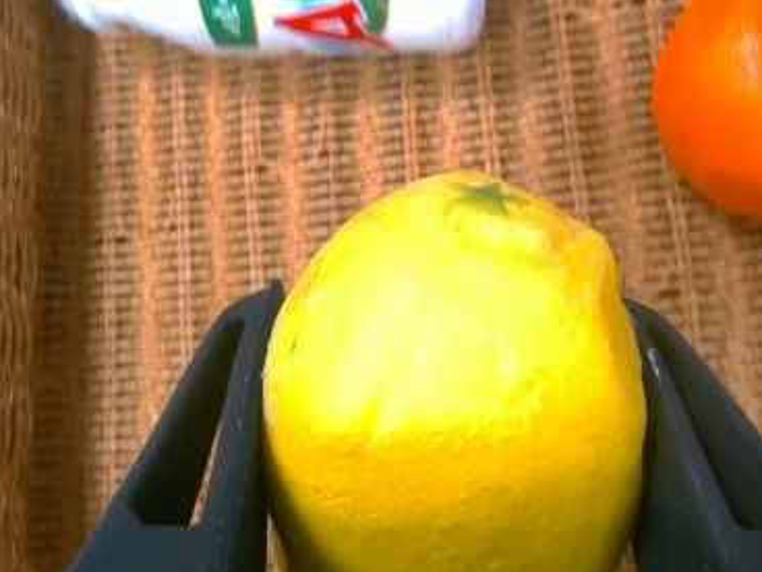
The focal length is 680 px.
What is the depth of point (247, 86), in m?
0.255
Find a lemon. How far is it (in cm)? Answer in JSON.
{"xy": [456, 403], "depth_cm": 9.1}
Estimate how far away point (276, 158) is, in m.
0.249
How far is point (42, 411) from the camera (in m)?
0.249
